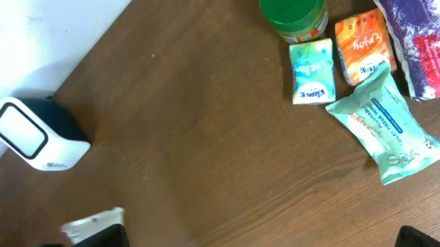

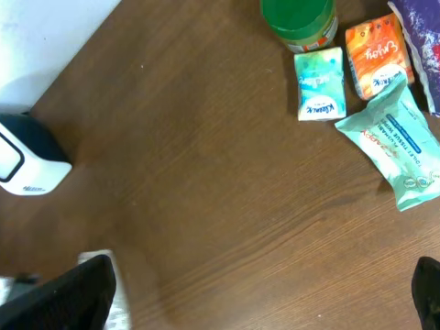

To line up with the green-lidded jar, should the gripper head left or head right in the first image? right
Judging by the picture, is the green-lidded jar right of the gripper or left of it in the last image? right
